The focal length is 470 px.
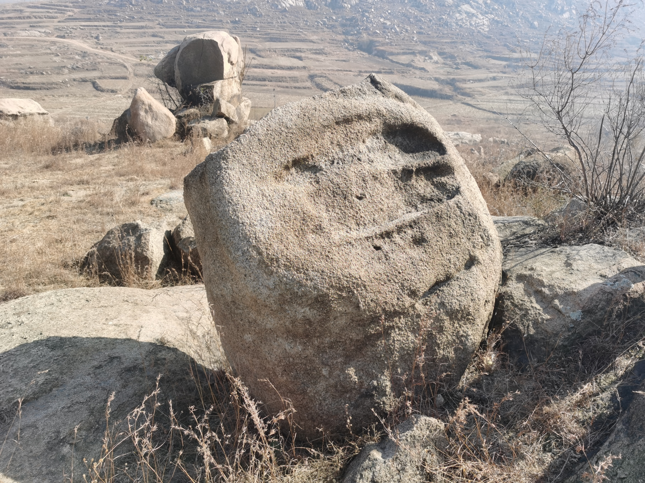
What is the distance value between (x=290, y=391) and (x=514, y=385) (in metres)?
1.16

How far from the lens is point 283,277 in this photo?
1879 mm

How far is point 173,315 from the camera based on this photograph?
11.1 feet

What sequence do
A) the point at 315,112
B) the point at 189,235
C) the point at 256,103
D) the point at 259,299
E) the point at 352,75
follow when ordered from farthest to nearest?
the point at 352,75, the point at 256,103, the point at 189,235, the point at 315,112, the point at 259,299

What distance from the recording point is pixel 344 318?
77.9 inches

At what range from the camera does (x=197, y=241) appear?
7.19 ft

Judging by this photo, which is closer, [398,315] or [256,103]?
[398,315]

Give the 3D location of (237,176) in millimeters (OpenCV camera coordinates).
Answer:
(-364, -282, 2004)

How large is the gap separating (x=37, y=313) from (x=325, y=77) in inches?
2149

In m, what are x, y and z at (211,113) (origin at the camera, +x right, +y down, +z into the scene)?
(-2.61, -3.01, 10.93)

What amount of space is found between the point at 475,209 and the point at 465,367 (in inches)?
32.2

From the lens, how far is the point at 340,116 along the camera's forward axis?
236 cm

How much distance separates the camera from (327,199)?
216cm

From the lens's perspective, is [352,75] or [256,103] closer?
[256,103]

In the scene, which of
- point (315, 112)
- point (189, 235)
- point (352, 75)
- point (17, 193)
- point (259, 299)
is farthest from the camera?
point (352, 75)

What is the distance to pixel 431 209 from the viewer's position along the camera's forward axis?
2320 mm

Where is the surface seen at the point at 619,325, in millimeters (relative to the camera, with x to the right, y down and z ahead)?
(1572, 443, 2467)

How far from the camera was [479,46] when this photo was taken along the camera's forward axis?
77.2 metres

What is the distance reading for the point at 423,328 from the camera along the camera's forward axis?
83.4 inches

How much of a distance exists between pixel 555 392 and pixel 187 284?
3.21m

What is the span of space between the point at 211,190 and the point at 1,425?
1.59m

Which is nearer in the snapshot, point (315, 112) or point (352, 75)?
point (315, 112)

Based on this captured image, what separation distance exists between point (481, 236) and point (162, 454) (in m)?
1.90
